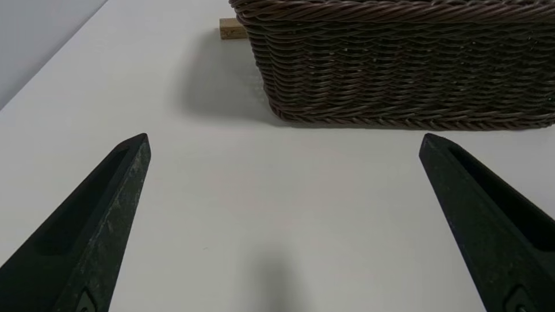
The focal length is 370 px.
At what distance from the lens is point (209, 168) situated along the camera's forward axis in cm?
27.5

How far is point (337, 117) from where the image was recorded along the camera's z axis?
0.313m

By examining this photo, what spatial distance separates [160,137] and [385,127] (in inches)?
7.30

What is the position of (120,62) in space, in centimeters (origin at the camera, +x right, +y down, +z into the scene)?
(-16.7, -10.0, 38.0)

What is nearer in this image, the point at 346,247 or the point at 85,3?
the point at 346,247

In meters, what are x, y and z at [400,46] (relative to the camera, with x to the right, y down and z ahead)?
(0.083, -0.075, 0.256)

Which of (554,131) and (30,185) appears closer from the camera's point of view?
(30,185)

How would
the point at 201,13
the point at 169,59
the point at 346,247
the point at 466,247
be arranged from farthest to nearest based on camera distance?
the point at 201,13 → the point at 169,59 → the point at 346,247 → the point at 466,247

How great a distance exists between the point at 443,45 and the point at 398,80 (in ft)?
0.126

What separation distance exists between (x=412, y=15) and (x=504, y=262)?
18.7 cm

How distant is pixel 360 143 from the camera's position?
0.974 ft

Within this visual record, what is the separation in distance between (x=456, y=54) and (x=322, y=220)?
0.148 meters

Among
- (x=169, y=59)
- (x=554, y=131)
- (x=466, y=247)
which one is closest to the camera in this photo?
(x=466, y=247)

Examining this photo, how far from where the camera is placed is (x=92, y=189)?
0.289ft

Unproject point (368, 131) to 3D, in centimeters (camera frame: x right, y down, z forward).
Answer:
(7.4, -2.0, 30.8)

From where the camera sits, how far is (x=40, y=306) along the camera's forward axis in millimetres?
60

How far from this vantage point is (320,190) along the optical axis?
0.263 meters

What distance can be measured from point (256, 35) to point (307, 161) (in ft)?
0.324

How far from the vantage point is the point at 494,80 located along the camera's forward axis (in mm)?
284

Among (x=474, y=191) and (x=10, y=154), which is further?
(x=10, y=154)

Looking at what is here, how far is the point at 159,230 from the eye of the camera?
0.772ft

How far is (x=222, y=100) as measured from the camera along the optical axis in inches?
13.19

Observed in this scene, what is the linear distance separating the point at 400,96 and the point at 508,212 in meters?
0.217
